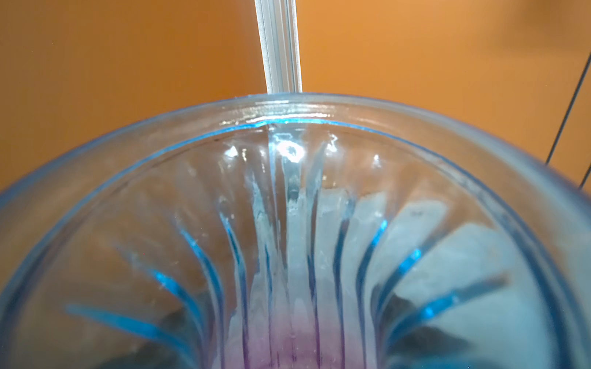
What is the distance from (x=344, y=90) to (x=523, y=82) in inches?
8.09

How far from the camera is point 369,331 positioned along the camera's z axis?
0.16 metres

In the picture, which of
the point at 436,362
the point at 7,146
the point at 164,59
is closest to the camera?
the point at 436,362

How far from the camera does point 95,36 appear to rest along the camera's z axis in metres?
0.17

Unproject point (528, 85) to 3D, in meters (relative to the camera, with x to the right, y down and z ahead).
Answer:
(0.261, -0.104, 0.269)

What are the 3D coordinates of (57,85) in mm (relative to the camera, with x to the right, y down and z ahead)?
(-155, -61, 156)

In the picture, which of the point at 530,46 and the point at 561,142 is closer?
the point at 530,46

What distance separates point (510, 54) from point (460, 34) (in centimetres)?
5.5

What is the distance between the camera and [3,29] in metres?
0.13

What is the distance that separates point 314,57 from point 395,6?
0.12 m

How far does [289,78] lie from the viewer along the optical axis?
37.0 centimetres

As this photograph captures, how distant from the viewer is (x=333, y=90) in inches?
14.44

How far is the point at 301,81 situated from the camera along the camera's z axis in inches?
15.00

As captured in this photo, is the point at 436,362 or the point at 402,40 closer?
the point at 436,362

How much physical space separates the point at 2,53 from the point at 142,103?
0.08m

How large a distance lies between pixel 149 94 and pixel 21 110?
0.08m

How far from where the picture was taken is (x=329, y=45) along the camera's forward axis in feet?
1.11

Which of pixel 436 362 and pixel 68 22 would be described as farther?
pixel 68 22

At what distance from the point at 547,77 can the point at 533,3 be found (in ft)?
0.24

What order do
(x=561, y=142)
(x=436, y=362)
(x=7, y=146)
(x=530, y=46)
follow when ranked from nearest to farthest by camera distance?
(x=436, y=362) → (x=7, y=146) → (x=530, y=46) → (x=561, y=142)

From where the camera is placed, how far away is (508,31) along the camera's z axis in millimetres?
254

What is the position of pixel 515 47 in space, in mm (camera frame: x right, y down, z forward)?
(239, -139, 259)

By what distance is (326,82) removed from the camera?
366 millimetres
